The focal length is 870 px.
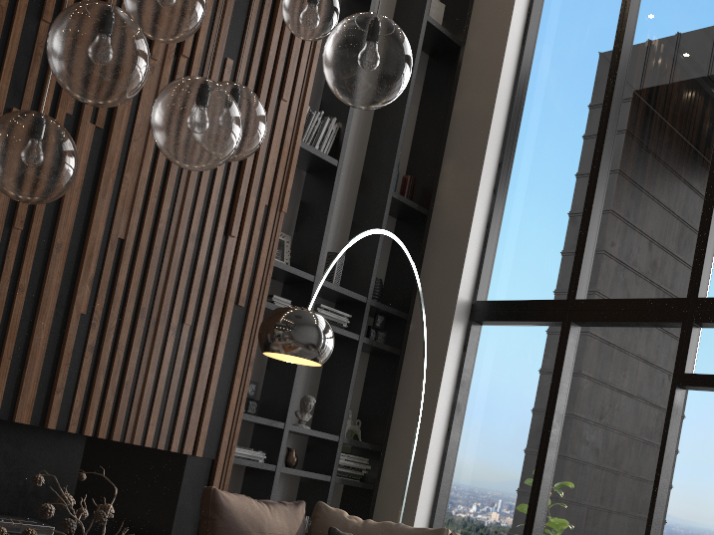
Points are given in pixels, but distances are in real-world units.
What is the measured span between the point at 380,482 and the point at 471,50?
340cm

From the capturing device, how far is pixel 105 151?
489cm

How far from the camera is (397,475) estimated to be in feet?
20.6

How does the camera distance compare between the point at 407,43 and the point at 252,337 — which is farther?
the point at 252,337

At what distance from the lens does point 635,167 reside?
5996 mm

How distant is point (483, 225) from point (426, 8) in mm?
1648

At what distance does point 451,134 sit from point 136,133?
2773mm

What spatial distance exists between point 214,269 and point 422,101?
9.02ft

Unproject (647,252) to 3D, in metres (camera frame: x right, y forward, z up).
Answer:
(1.88, 5.71, 0.09)

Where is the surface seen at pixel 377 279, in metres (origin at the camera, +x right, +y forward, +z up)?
(0.15, 6.65, -0.09)

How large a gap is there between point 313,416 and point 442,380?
0.99m

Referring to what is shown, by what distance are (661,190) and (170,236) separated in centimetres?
313

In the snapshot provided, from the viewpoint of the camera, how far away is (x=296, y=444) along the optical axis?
6288 millimetres

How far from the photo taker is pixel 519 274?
6.42 m

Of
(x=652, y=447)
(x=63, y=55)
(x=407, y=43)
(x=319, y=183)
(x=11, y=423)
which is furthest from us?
(x=319, y=183)

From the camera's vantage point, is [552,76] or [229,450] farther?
[552,76]

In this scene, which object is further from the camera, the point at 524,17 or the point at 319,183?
the point at 524,17

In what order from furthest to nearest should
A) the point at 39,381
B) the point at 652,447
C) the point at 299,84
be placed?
1. the point at 299,84
2. the point at 652,447
3. the point at 39,381

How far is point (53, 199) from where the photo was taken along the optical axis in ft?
7.99

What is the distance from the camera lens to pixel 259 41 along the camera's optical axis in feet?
18.4

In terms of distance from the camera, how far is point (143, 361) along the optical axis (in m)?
4.94

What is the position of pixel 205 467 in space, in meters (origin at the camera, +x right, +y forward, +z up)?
(-0.92, 5.21, -1.21)

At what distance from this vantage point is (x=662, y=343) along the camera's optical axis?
5412 millimetres
